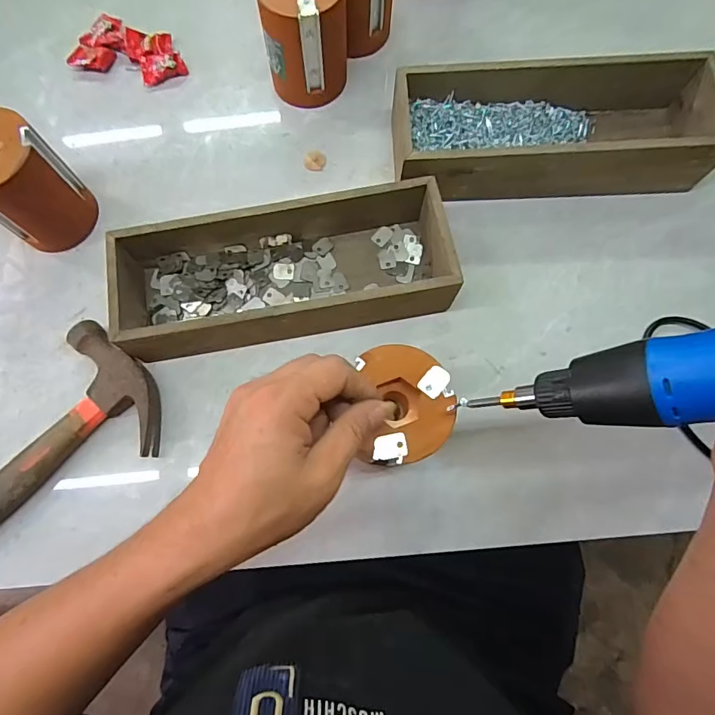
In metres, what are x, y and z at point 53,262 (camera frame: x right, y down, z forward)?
(-0.299, -0.093, 0.435)

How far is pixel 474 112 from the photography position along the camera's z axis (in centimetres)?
45.3

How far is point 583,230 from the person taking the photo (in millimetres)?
450

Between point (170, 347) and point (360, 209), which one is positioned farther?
point (360, 209)

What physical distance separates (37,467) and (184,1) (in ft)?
1.74

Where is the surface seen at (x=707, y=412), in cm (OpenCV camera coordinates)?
(13.5, 2.2, 18.5)

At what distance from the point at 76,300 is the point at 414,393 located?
343 mm

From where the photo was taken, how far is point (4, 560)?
0.37 m

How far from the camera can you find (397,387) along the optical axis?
317mm

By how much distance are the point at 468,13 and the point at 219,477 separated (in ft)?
1.87

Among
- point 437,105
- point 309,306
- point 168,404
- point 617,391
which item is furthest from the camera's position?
point 437,105

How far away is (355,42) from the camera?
47.4 cm

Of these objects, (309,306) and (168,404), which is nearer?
(309,306)

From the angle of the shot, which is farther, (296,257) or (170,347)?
(296,257)

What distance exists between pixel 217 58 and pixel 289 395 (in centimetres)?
45.5

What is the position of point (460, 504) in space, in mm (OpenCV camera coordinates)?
(84, 122, 383)

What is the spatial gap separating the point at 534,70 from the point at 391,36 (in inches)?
6.91

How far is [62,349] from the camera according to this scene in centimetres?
41.3

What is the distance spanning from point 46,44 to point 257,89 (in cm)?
25.4

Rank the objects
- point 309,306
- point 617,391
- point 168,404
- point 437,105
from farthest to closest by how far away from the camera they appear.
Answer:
1. point 437,105
2. point 168,404
3. point 309,306
4. point 617,391

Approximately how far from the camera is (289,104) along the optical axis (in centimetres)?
48.7

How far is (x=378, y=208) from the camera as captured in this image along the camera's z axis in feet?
1.33

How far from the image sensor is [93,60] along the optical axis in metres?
0.48
